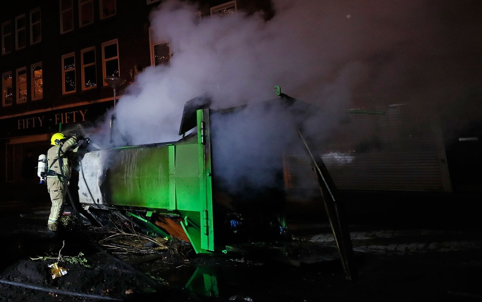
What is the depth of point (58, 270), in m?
2.994
